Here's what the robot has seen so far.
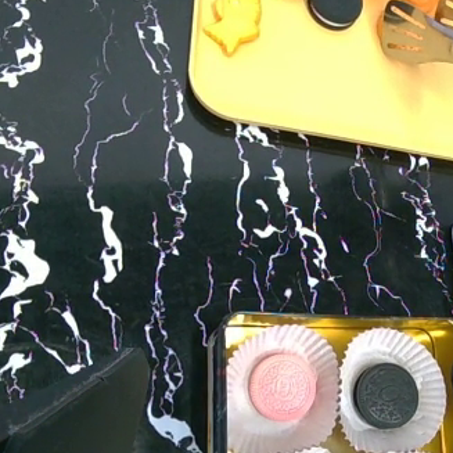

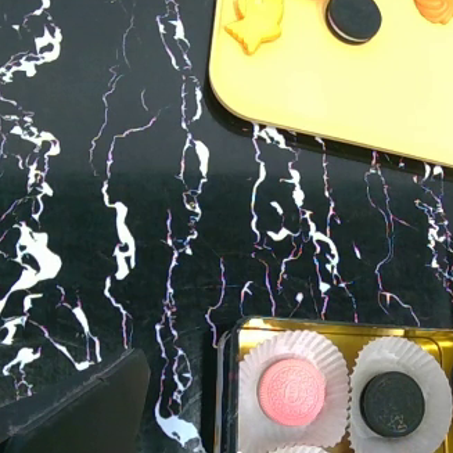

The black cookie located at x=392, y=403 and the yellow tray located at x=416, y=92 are 261 mm apart.
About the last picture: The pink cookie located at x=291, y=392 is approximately 45 mm in width.
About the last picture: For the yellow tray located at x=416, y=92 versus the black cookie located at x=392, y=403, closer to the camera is the black cookie.
